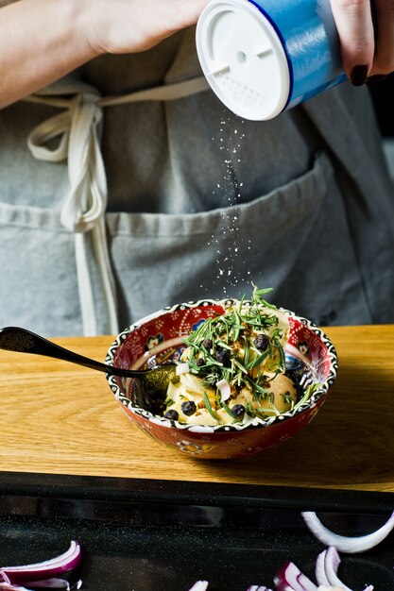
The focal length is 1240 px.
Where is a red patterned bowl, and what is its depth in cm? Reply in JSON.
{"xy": [221, 437], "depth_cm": 83.1}
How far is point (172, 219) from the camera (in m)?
1.128
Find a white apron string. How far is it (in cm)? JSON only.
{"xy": [90, 180], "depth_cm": 111.9}
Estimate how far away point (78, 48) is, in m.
1.042
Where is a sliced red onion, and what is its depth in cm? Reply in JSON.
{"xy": [321, 570], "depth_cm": 82.4}
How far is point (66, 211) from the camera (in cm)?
110.8
